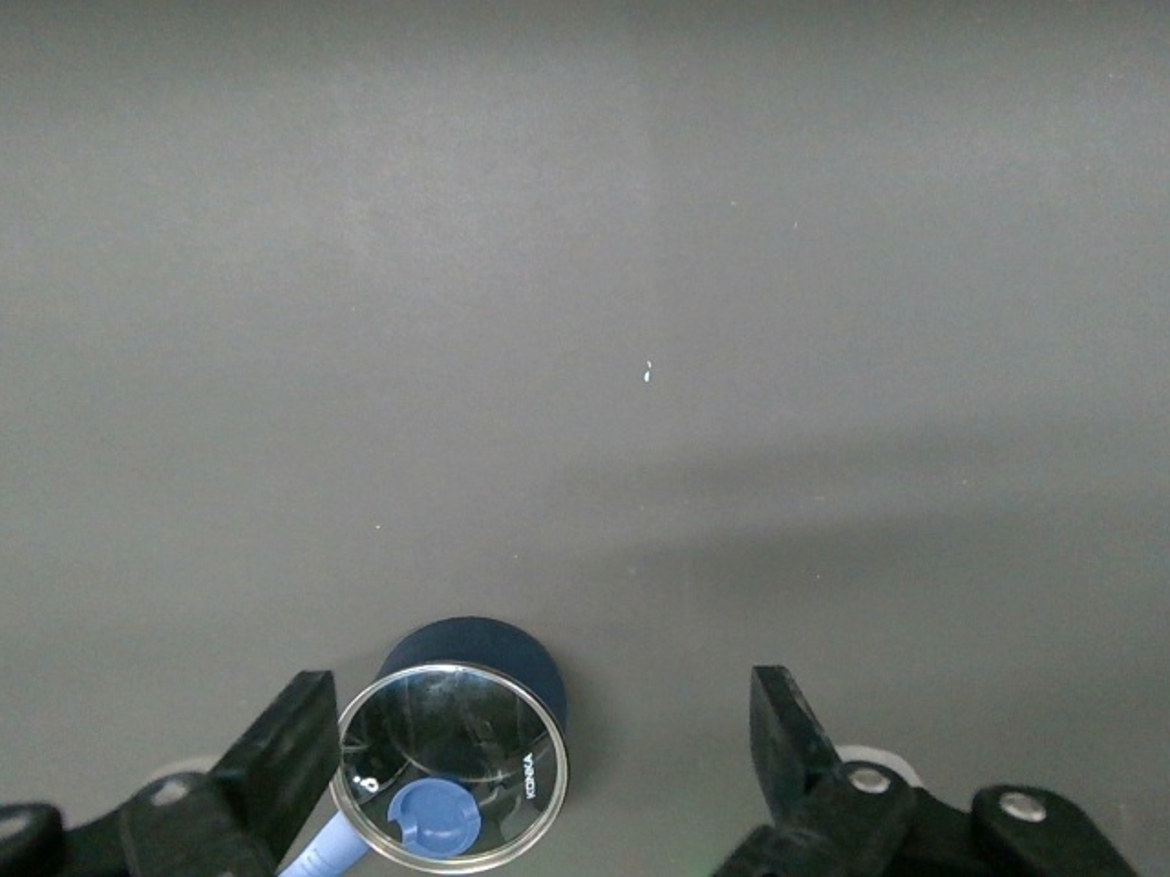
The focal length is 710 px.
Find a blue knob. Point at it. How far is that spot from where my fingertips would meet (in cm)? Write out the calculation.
Where the fingertips would meet: pixel (546, 713), depth ~ 16.4 cm
Blue knob: pixel (437, 817), depth ~ 47.1 cm
Ahead = object depth - fingertip depth = 47.1 - 16.4 = 30.7 cm
Right of the fingertips ~ -9.2 cm
Down from the fingertips ~ 18.7 cm
Total distance = sqrt(ahead**2 + right**2 + down**2) = sqrt(30.7**2 + (-9.2)**2 + 18.7**2) = 37.1 cm
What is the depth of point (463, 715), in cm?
51.5
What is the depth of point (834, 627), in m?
0.571
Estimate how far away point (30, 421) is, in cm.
53.9
